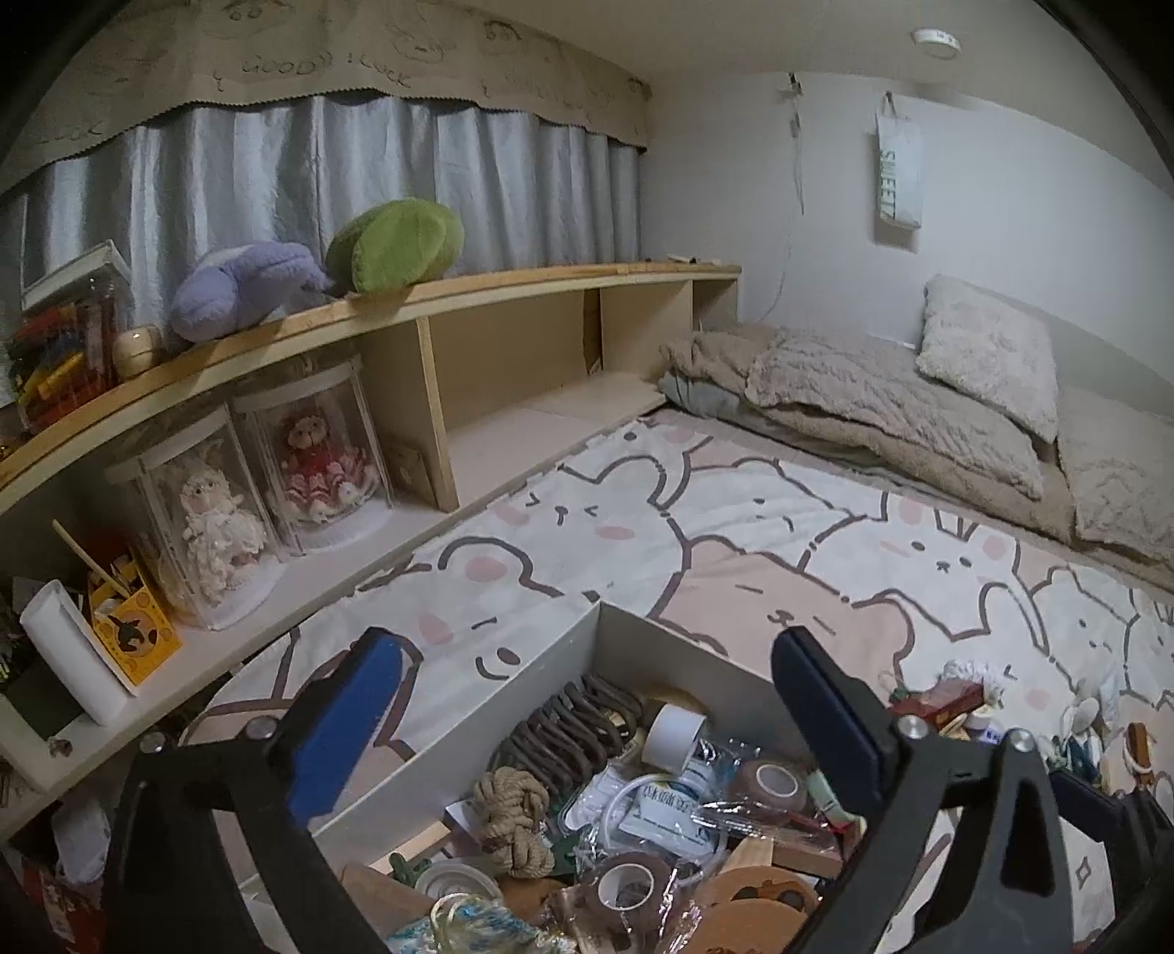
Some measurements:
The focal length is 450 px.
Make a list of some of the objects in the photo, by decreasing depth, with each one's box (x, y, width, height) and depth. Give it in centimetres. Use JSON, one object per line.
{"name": "white storage box", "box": [232, 356, 158, 197], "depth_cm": 51.0}
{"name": "doll in clear case", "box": [178, 458, 88, 147], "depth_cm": 38.3}
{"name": "green plush cushion", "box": [327, 199, 137, 94], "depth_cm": 35.7}
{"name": "white storage box", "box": [315, 603, 497, 267], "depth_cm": 31.0}
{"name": "white tape roll", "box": [641, 703, 65, 72], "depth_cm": 25.0}
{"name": "purple plush toy", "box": [169, 242, 163, 101], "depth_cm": 24.1}
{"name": "beige rope bundle", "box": [473, 767, 81, 111], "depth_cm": 21.6}
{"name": "brown tape roll", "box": [733, 759, 75, 53], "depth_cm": 21.4}

